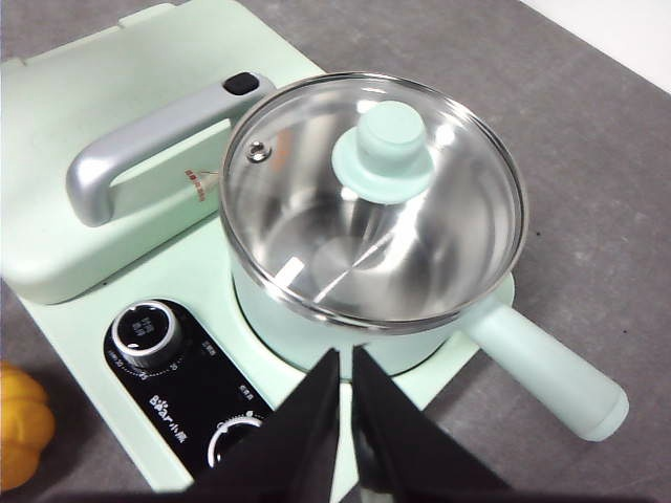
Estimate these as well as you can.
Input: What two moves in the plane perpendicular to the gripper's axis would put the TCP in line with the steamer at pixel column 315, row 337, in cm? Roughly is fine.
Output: Left: 1 centimeter / down: 5 centimeters.
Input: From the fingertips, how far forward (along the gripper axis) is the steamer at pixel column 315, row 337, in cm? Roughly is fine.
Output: Roughly 9 centimeters.
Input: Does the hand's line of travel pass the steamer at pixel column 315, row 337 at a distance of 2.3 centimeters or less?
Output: no
